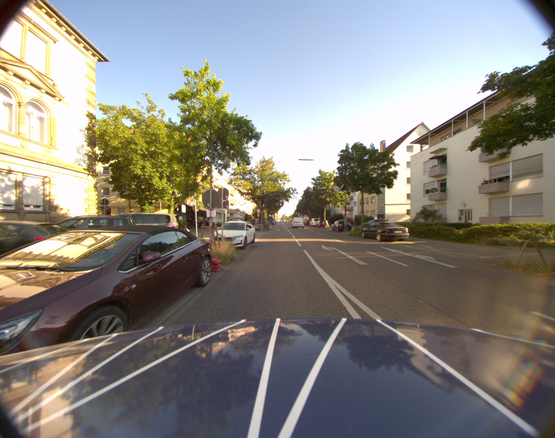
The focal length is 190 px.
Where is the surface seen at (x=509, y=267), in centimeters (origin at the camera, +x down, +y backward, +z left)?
(148, -629, -746)

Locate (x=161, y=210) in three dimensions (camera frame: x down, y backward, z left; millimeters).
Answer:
(-1353, -25355, 15167)

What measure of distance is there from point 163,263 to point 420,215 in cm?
2810

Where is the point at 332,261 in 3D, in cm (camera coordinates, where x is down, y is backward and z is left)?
(155, -750, -207)

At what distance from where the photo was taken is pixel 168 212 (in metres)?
25.3

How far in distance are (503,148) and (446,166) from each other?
1965 cm

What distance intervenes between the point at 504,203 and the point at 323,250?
59.4 ft

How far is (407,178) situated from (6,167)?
42.8 metres

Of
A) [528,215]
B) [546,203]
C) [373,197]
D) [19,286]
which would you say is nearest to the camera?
[19,286]

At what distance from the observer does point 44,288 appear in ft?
6.54

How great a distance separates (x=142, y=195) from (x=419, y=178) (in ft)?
104

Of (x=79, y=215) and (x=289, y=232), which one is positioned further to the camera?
(x=289, y=232)

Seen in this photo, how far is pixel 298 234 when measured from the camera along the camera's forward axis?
2057 centimetres

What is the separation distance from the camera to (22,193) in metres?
9.87

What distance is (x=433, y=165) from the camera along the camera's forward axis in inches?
944

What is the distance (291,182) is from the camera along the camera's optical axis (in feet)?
104

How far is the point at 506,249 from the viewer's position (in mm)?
10661

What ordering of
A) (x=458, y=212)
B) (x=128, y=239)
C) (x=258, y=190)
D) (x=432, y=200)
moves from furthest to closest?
(x=258, y=190), (x=432, y=200), (x=458, y=212), (x=128, y=239)

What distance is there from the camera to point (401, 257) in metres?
8.63

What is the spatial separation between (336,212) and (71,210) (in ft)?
199

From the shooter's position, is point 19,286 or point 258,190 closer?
point 19,286

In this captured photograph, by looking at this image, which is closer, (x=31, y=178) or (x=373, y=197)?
(x=31, y=178)

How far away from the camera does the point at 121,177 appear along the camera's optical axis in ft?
54.5
